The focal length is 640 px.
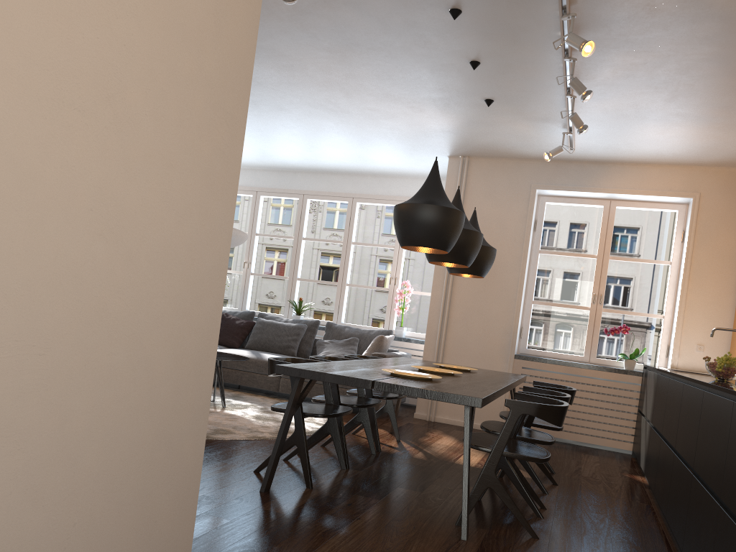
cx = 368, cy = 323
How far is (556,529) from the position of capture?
3.37 m

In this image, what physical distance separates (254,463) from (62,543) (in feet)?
8.90

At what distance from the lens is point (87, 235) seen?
1218 millimetres

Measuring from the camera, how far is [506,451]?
3.26m

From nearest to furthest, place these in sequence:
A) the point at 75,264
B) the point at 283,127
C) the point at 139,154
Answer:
the point at 75,264 < the point at 139,154 < the point at 283,127

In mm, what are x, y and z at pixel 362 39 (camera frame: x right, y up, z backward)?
(-35, 1862, -4169)

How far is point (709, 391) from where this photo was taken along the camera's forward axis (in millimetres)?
2996

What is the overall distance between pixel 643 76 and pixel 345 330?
4.17 m

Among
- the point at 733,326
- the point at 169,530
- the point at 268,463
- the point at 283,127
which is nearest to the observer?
the point at 169,530

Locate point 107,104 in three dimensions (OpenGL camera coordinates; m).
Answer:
(-0.50, 0.42, -1.22)

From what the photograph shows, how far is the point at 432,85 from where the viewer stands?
480 centimetres

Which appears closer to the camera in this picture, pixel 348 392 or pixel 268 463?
pixel 268 463

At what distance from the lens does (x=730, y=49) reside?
3663mm

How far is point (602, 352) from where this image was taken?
53.4 m

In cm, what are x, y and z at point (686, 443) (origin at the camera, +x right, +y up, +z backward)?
(165, -62, -328)

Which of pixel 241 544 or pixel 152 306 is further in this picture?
pixel 241 544

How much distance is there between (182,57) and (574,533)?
297 cm

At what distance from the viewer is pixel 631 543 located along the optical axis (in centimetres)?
329

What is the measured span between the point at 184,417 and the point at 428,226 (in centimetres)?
217

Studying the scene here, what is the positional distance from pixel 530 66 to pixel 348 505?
120 inches

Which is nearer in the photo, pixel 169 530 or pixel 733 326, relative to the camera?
pixel 169 530

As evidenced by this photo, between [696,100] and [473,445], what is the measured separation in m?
3.04

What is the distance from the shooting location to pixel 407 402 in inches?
292
